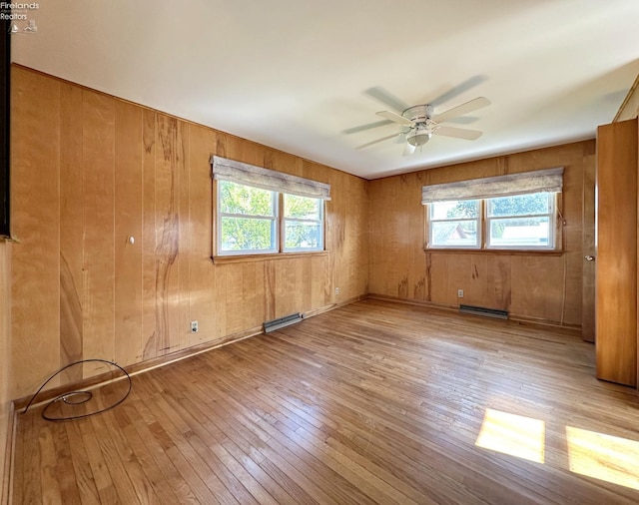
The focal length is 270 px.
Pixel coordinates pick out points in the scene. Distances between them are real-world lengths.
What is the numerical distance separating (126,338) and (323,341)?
2055 millimetres

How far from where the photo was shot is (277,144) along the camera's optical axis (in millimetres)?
3600

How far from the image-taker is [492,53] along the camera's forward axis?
183 cm

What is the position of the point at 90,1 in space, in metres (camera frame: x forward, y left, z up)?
(1.43, 1.23, 1.34)

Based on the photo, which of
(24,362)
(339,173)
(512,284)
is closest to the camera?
(24,362)

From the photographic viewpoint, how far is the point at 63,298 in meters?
2.14

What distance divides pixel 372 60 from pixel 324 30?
0.44 m

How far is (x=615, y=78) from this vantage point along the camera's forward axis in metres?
2.13

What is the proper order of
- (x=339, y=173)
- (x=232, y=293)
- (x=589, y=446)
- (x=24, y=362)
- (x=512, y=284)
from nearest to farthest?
(x=589, y=446), (x=24, y=362), (x=232, y=293), (x=512, y=284), (x=339, y=173)

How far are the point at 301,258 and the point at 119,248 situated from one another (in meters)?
2.39

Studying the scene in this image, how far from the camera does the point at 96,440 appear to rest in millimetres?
1671

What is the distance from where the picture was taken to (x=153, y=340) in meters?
2.64

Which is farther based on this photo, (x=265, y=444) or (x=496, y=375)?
(x=496, y=375)

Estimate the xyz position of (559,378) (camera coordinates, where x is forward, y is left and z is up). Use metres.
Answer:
(2.40, -2.17, -1.14)

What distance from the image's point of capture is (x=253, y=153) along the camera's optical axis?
3488 mm

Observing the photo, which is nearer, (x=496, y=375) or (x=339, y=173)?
(x=496, y=375)

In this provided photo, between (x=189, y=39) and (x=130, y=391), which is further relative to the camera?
(x=130, y=391)

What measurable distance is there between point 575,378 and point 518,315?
184 centimetres

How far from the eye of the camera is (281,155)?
3.87 metres

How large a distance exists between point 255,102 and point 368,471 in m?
2.93

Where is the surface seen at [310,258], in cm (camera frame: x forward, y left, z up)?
(442, 16, -11)

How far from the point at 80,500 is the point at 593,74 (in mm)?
4271

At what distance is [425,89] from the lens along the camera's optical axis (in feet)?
7.41
